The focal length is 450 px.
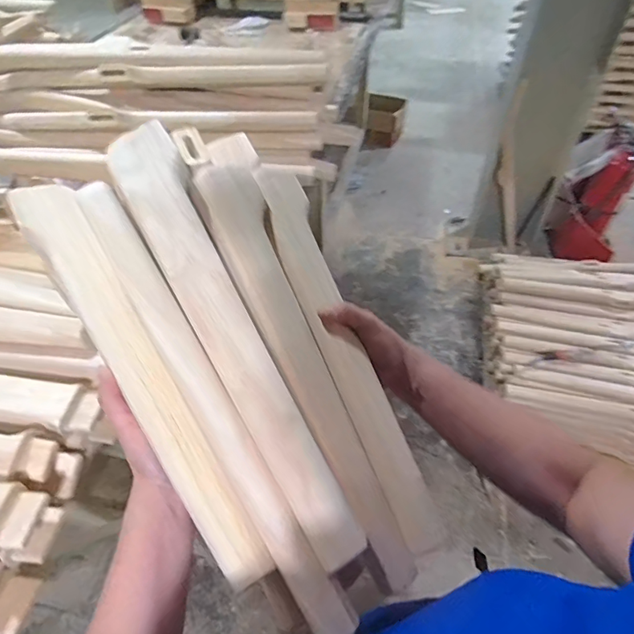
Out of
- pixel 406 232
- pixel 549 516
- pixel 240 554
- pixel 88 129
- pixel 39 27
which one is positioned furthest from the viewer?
pixel 406 232

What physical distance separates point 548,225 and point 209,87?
1822 mm

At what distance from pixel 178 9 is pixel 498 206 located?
182.7 centimetres

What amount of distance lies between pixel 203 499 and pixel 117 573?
3.26 inches

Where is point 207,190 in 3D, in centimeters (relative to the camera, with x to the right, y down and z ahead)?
(-10.8, -12.5, 44.6)

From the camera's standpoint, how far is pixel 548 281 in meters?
1.70

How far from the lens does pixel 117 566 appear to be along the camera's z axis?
341mm

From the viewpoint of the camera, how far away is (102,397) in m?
0.39

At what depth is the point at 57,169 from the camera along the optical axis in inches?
35.00

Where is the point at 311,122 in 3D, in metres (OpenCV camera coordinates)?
(-0.011, -0.358, 0.832)

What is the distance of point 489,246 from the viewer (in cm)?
226.4

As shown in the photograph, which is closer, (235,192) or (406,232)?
(235,192)

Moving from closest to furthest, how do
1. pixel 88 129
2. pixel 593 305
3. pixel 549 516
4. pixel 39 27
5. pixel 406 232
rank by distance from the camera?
pixel 549 516
pixel 88 129
pixel 39 27
pixel 593 305
pixel 406 232

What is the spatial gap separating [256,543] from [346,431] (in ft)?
0.38

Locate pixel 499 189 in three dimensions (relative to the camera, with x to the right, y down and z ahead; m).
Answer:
(0.850, -0.595, 2.101)

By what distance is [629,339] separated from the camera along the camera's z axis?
4.849 feet

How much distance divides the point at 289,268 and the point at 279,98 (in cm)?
57.3

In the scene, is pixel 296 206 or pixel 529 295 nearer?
pixel 296 206

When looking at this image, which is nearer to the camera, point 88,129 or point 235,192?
point 235,192

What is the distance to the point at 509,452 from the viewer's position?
41.9 centimetres

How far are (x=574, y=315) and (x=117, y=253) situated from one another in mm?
1584

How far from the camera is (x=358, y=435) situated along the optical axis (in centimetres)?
39.6

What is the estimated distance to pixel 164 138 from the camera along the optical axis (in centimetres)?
43.2
